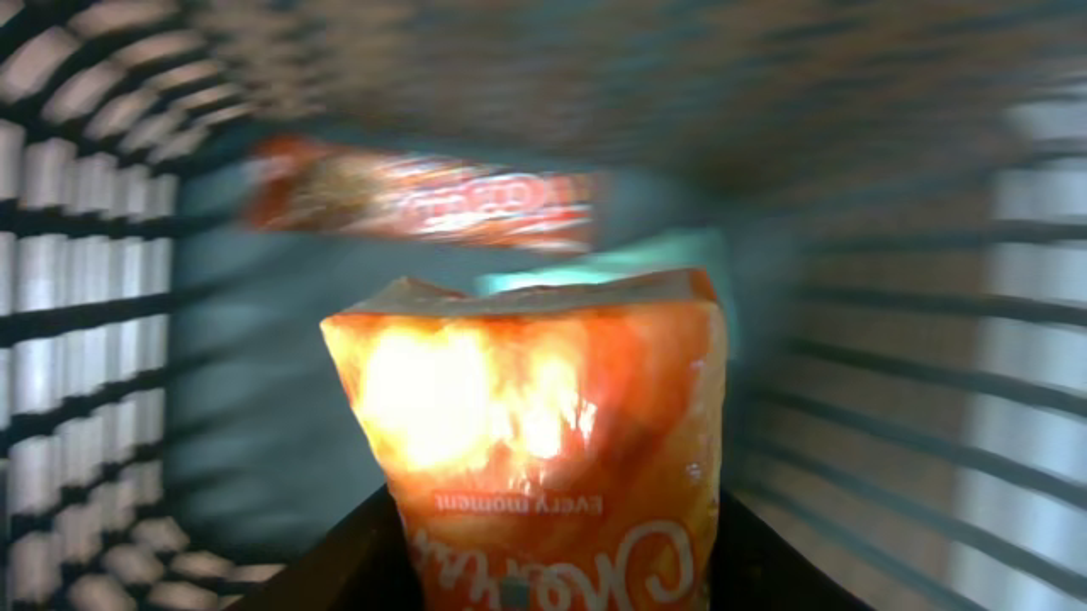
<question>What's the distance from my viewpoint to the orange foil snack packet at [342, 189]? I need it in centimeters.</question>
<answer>around 28.5 centimeters</answer>
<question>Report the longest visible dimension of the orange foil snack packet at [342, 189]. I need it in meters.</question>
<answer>around 0.181 meters</answer>
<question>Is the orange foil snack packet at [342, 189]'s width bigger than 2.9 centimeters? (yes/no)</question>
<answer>yes</answer>
